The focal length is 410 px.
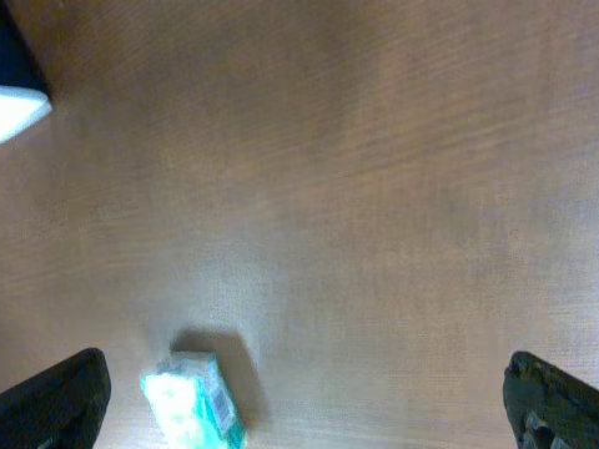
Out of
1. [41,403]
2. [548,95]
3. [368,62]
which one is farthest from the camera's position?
[368,62]

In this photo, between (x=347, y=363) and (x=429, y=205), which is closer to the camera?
(x=429, y=205)

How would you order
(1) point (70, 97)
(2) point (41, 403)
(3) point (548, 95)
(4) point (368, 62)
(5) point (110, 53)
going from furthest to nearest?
1. (1) point (70, 97)
2. (5) point (110, 53)
3. (4) point (368, 62)
4. (3) point (548, 95)
5. (2) point (41, 403)

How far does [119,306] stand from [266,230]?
6.11 inches

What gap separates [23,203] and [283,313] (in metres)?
0.225

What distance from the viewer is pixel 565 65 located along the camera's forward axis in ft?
0.460

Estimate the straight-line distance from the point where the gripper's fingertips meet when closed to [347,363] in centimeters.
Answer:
14.7

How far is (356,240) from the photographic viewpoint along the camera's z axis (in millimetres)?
201

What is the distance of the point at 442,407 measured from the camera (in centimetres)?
21.6

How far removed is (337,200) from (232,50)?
8.7cm

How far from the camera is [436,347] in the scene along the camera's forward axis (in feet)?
0.668

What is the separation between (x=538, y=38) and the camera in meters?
0.141

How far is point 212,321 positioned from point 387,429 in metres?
0.127

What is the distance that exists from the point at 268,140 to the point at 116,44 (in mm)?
102

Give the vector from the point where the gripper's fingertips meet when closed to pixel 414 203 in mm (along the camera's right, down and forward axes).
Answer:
(51, -44, 86)

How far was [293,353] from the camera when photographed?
0.810 ft

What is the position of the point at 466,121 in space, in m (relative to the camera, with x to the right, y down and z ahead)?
(0.067, -0.041, 0.160)

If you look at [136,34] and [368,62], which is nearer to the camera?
[368,62]

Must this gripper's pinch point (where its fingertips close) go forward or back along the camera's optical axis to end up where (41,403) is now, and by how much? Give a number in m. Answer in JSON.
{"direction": "back", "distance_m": 0.023}

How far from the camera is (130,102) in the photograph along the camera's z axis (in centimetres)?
22.9

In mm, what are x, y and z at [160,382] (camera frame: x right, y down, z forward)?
(-95, 108, 277)

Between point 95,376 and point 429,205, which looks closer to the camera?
point 95,376

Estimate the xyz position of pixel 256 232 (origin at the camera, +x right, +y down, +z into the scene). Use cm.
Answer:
(-2.4, 0.4, 22.5)

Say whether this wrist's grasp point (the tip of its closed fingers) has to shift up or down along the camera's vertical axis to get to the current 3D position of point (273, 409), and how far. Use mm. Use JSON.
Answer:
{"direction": "down", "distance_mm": 91}

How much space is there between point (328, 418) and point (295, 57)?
212 millimetres

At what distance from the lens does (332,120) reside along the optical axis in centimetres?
18.4

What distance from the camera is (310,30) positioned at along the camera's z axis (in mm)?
173
